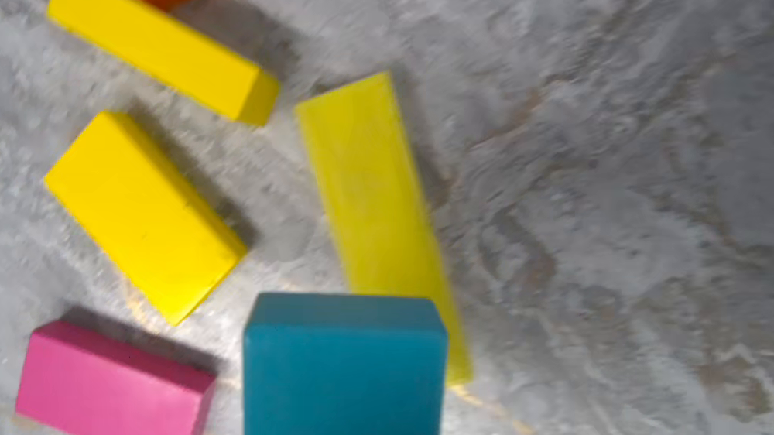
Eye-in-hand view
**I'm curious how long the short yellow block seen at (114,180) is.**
60 mm

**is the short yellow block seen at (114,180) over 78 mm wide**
No

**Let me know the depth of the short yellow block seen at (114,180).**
162 mm

